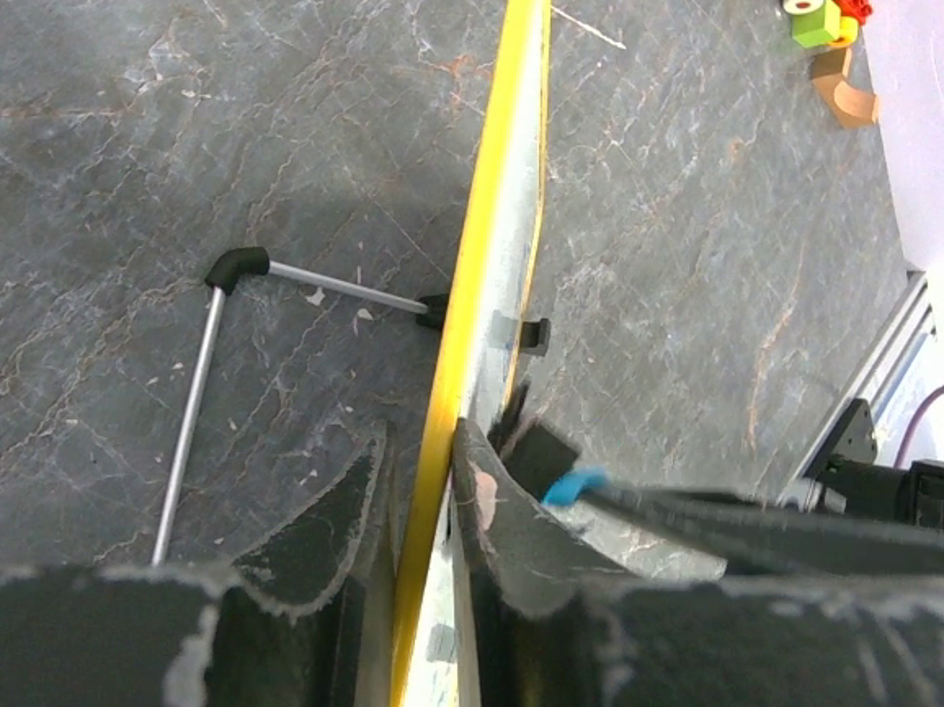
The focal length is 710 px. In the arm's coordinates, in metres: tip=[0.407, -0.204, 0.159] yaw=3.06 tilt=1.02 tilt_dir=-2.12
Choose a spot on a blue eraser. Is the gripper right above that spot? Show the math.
Blue eraser: pixel (562, 490)
Spot straight below the gripper: (193, 389)
Error right in the image ~ 0.048 m
Error up in the image ~ -0.020 m
Image right, in the arm's axes = (cos(yaw), sin(yaw)) = (cos(3.06), sin(3.06)) = (-0.997, 0.082)
Image up, in the arm's axes = (-sin(yaw), cos(yaw)) = (-0.082, -0.997)
Move = error right * image right + error up * image up = 0.048 * (-0.997, 0.082) + (-0.020) * (-0.082, -0.997) = (-0.046, 0.024) m
Goal = tip + move = (0.407, -0.204) + (-0.046, 0.024) = (0.361, -0.180) m
Length of the move = sqrt((-0.046)**2 + 0.024**2) = 0.052 m
Lined up (within 0.02 m)? 0.052 >= 0.02, so no
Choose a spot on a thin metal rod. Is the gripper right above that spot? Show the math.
Thin metal rod: pixel (216, 297)
Spot straight below the gripper: (193, 389)
Error right in the image ~ 0.008 m
Error up in the image ~ 0.035 m
Image right, in the arm's axes = (cos(yaw), sin(yaw)) = (cos(3.06), sin(3.06)) = (-0.997, 0.082)
Image up, in the arm's axes = (-sin(yaw), cos(yaw)) = (-0.082, -0.997)
Move = error right * image right + error up * image up = 0.008 * (-0.997, 0.082) + 0.035 * (-0.082, -0.997) = (-0.011, -0.034) m
Goal = tip + move = (0.407, -0.204) + (-0.011, -0.034) = (0.396, -0.238) m
Length of the move = sqrt((-0.011)**2 + (-0.034)**2) = 0.036 m
Lined up (within 0.02 m)? 0.036 >= 0.02, so no
